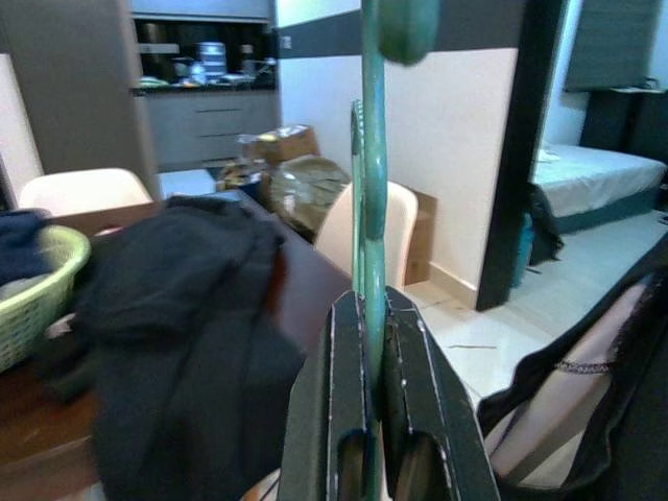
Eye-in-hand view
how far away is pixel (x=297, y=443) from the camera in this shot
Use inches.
2.6 in

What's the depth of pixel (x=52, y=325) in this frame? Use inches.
17.4 in

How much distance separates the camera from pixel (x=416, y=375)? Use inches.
2.9 in

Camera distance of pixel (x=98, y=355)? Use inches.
15.1 in

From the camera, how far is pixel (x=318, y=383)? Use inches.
2.9 in

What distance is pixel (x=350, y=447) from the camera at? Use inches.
2.5 in

